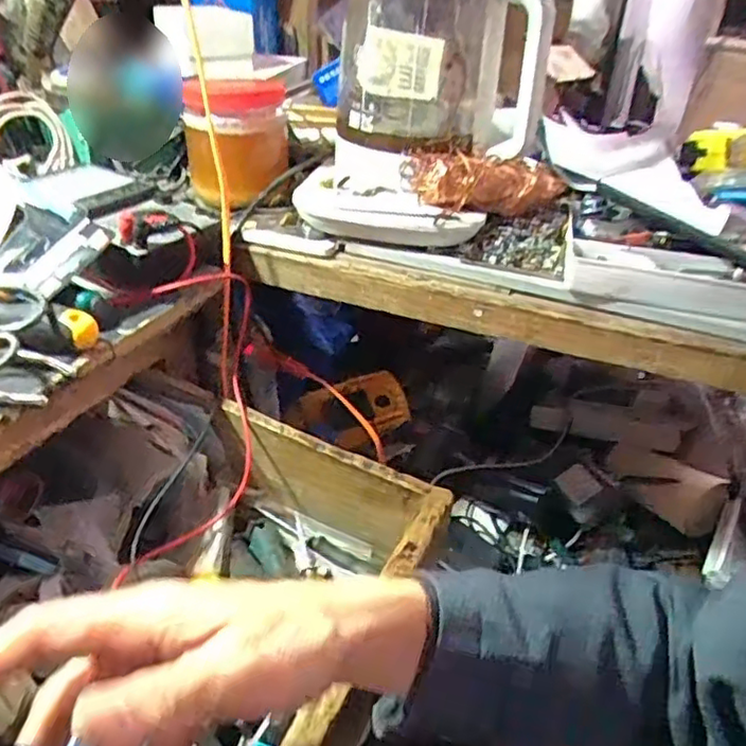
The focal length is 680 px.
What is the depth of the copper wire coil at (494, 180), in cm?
58.8
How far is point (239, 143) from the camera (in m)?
0.612
